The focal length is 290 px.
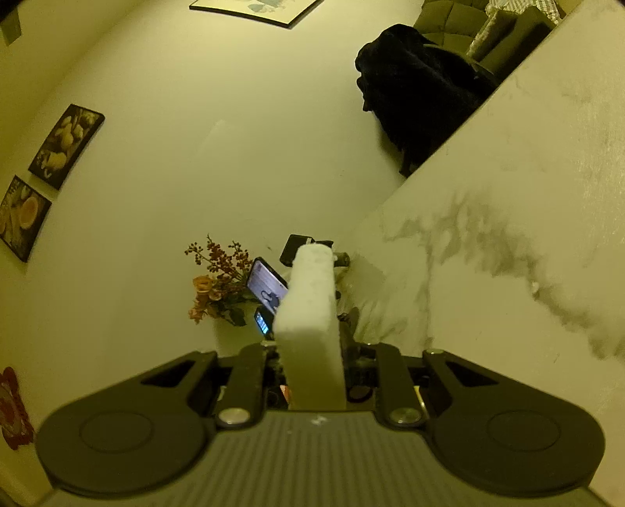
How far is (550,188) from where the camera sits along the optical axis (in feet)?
0.486

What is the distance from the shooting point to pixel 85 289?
0.792 m

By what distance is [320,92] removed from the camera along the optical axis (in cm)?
108.6

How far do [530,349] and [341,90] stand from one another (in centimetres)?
126.1

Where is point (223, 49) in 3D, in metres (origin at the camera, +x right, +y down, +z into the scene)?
(-0.458, -0.993, 1.044)

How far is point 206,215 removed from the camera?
0.922 m

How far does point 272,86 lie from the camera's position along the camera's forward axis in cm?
105.0

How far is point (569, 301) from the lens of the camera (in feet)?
0.358

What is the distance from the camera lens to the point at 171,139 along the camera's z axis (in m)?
0.936

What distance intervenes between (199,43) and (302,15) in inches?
22.98

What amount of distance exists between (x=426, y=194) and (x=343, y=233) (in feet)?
2.008

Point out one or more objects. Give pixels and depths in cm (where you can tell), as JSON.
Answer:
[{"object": "sponge", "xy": [313, 312]}, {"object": "phone", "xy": [268, 284], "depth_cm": 46.3}]

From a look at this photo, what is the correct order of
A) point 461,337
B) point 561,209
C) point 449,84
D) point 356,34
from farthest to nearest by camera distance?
1. point 356,34
2. point 449,84
3. point 461,337
4. point 561,209

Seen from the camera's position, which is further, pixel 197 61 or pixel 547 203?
pixel 197 61

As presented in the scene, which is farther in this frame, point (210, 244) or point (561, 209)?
point (210, 244)

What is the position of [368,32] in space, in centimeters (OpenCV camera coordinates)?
(26.0, -127.0, 123.0)

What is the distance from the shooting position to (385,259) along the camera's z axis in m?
0.452

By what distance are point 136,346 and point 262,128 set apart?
0.906 metres
